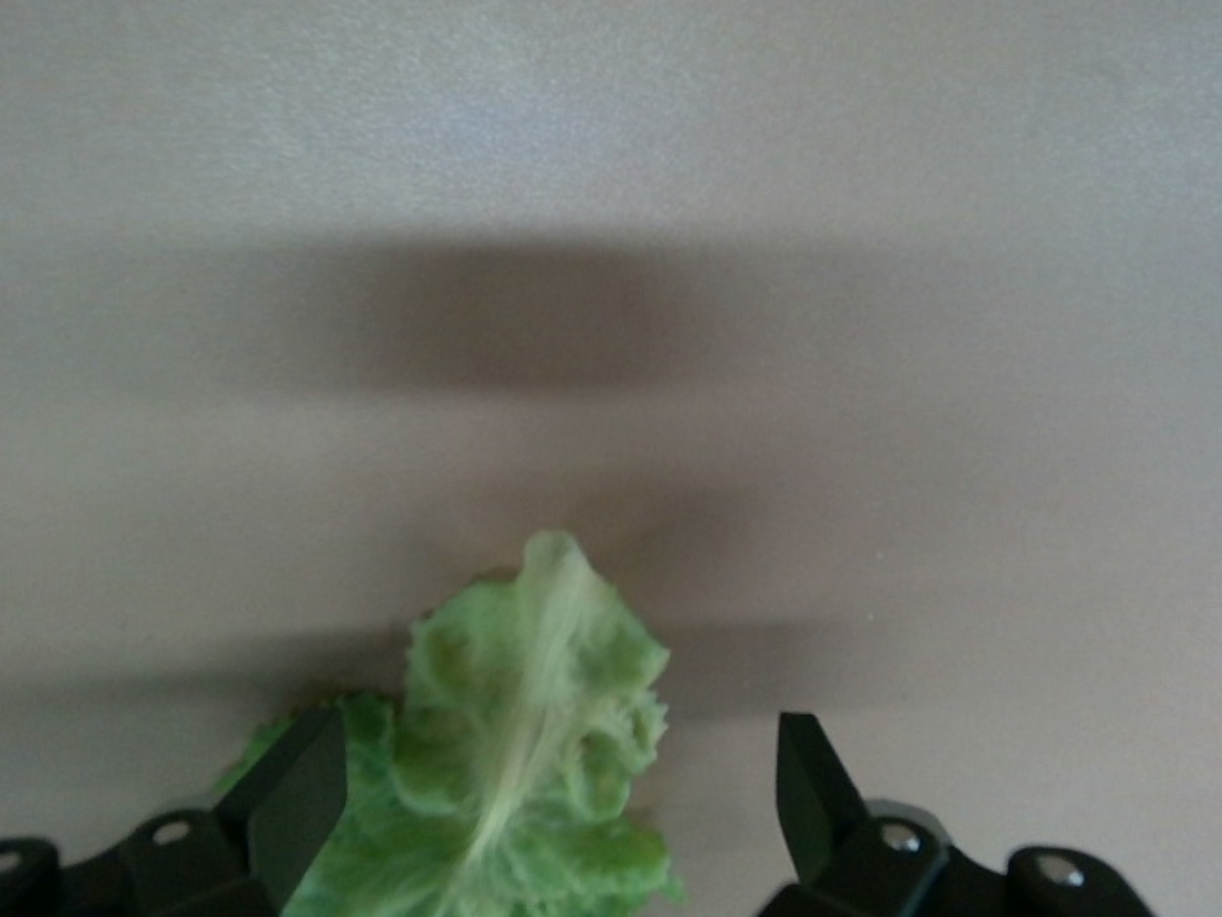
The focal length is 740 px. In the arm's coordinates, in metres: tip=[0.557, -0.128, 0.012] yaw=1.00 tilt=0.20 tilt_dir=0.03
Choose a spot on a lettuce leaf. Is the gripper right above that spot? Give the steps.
Lettuce leaf: pixel (516, 784)
Going straight down, the gripper lands at: (566, 730)
Error right in the image ~ -0.012 m
Error up in the image ~ -0.011 m
Image right, in the arm's axes = (cos(yaw), sin(yaw)) = (cos(1.00), sin(1.00)) = (0.540, 0.841)
Image up, in the arm's axes = (-sin(yaw), cos(yaw)) = (-0.841, 0.540)
Move = error right * image right + error up * image up = -0.012 * (0.540, 0.841) + (-0.011) * (-0.841, 0.540) = (0.003, -0.016) m
Target = tip + move = (0.557, -0.128) + (0.003, -0.016) = (0.560, -0.144) m
Distance to move = sqrt(0.003**2 + (-0.016)**2) = 0.016 m
Lined up (within 0.02 m)? 0.016 < 0.02, so yes
